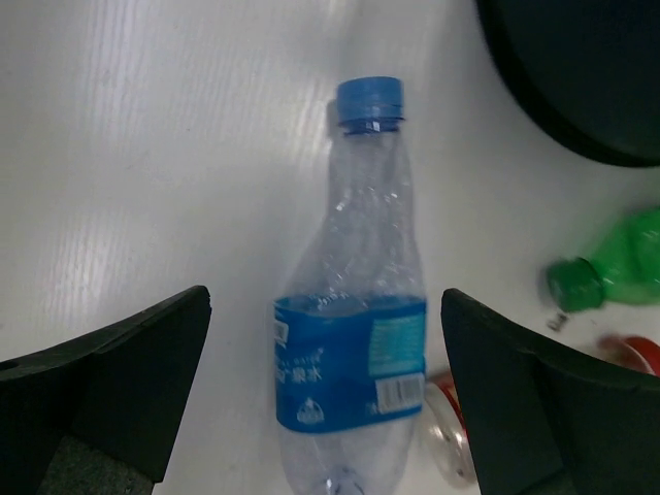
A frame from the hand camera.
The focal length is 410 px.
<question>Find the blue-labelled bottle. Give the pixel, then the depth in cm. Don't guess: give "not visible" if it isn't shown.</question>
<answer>(356, 341), 20 centimetres</answer>
